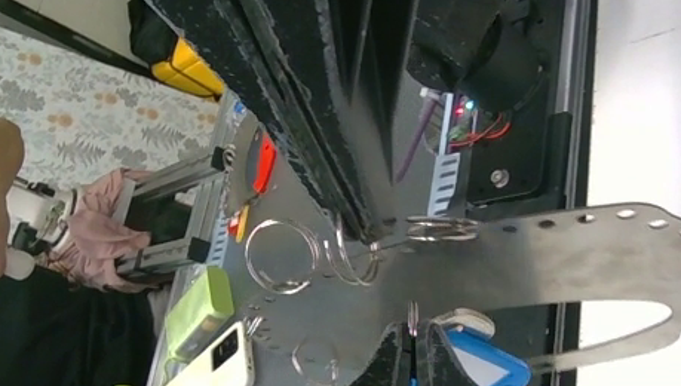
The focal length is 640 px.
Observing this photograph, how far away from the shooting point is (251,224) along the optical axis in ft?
2.452

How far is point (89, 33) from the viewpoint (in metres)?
2.559

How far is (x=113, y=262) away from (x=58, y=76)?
1688 mm

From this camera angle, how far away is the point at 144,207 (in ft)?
3.347

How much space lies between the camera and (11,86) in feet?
7.825

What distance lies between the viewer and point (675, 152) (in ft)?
1.245

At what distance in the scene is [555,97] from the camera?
1.546 feet

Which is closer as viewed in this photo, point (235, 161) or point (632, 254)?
point (632, 254)

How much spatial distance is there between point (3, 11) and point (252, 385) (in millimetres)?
2258

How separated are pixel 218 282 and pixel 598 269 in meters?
0.623

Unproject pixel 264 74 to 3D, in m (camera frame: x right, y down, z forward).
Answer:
(-0.016, -0.025, 0.147)

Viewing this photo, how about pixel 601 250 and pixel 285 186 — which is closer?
pixel 601 250

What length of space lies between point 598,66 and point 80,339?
0.875 metres

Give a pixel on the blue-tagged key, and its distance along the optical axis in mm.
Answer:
[484, 362], 156 mm

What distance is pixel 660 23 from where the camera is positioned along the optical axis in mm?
425

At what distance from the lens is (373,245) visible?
0.554 ft

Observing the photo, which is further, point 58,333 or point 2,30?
point 2,30

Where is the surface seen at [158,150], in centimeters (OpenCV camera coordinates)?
(-67.7, -15.2, 254.5)
